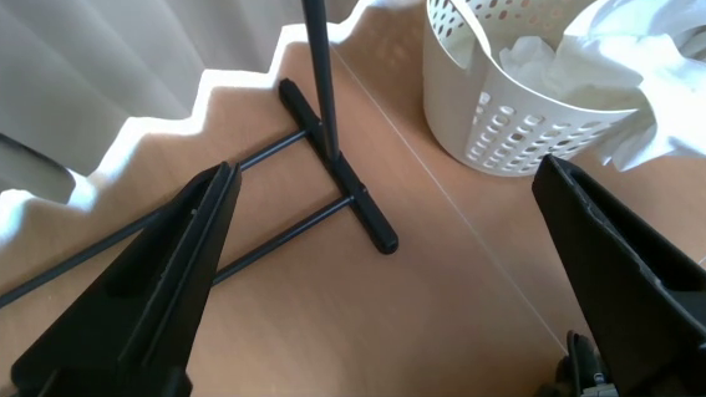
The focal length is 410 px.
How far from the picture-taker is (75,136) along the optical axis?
719 mm

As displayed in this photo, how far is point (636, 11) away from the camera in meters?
0.544

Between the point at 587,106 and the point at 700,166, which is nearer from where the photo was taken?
the point at 587,106

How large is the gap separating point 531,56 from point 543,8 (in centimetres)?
9.0

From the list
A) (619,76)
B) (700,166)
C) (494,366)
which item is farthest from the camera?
(700,166)

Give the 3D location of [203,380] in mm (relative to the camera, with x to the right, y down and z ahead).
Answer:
(-251, 304, 693)

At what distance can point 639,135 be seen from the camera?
20.00 inches

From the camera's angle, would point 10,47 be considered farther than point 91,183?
No

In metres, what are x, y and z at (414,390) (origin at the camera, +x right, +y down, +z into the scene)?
(0.100, 0.316, 0.681)

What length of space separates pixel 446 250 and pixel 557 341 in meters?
0.239

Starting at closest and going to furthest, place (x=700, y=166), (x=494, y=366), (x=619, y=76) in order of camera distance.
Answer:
(x=619, y=76) → (x=494, y=366) → (x=700, y=166)

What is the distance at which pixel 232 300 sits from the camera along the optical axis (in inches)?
28.85

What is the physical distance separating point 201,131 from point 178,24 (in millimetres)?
208

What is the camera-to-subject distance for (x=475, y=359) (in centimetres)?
69.5

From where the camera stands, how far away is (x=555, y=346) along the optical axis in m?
0.699

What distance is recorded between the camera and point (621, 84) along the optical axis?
48.7 centimetres

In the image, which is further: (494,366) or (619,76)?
(494,366)

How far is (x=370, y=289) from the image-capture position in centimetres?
73.5

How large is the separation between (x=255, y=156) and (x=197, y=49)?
23.3cm

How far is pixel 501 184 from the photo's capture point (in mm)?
793

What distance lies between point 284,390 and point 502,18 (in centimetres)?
81.0

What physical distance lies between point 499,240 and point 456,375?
249 millimetres

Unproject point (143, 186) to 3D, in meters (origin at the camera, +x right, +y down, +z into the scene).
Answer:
(-0.408, -0.025, 0.800)
